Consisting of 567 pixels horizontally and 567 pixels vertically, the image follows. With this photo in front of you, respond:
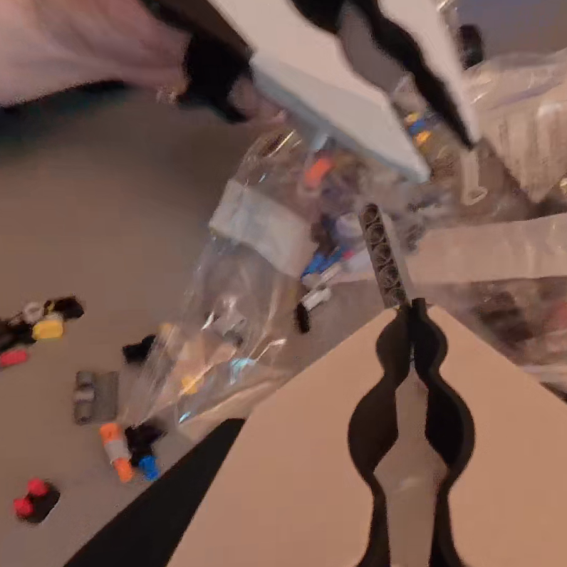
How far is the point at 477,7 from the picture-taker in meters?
0.483

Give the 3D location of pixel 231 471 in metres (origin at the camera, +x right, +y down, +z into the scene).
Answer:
(-0.007, 0.028, 0.085)

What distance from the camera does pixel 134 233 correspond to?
336 mm

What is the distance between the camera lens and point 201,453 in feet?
0.293

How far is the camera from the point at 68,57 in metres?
0.317

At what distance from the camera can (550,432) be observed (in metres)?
0.082

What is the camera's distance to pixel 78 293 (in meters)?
0.312

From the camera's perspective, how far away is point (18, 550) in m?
0.233

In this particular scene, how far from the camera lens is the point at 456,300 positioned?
0.904 ft

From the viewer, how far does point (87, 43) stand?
301 mm
